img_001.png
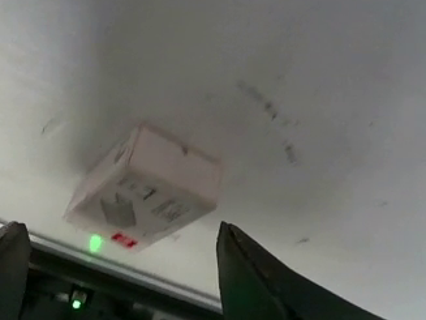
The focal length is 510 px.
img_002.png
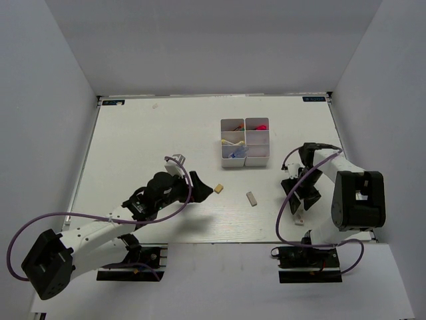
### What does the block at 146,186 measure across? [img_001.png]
1.6 in.

